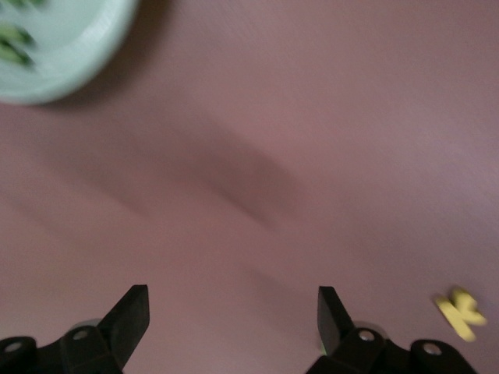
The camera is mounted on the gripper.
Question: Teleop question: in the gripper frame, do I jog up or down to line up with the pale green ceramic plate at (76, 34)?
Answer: up

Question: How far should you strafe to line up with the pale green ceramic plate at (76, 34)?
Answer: left 10.5 cm

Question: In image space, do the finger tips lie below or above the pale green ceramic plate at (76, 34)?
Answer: below

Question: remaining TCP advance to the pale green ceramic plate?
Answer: ~4.6 cm

